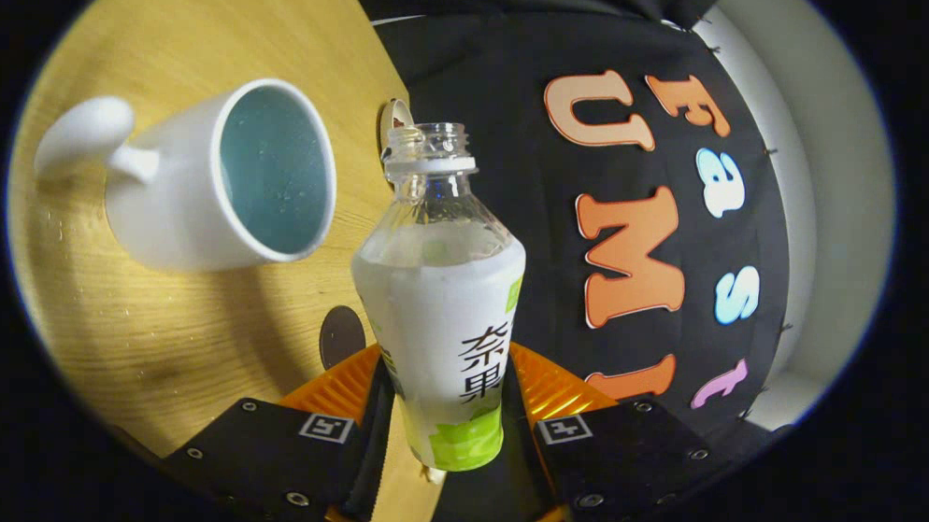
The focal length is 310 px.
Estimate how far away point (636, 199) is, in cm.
68.9
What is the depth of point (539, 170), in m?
0.725
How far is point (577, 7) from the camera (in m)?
0.791
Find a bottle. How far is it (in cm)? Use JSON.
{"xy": [440, 256], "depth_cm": 8.4}
